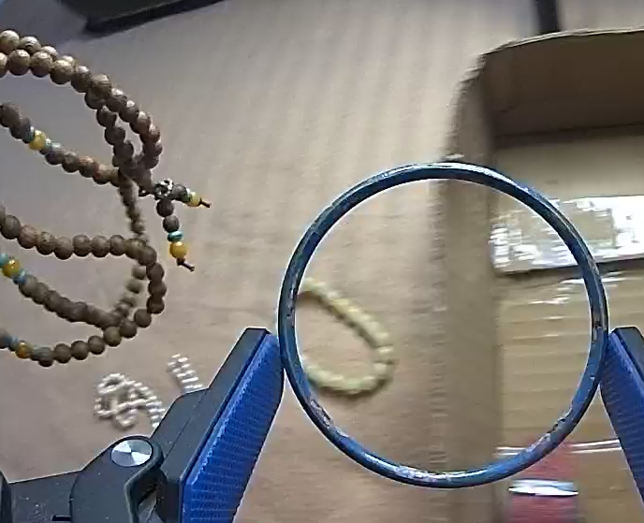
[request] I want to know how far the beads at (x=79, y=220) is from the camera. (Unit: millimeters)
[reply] Roughly 391mm from the viewpoint.
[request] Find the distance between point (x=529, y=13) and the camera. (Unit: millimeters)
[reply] The depth is 327mm.
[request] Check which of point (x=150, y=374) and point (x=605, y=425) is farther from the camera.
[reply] Point (x=150, y=374).
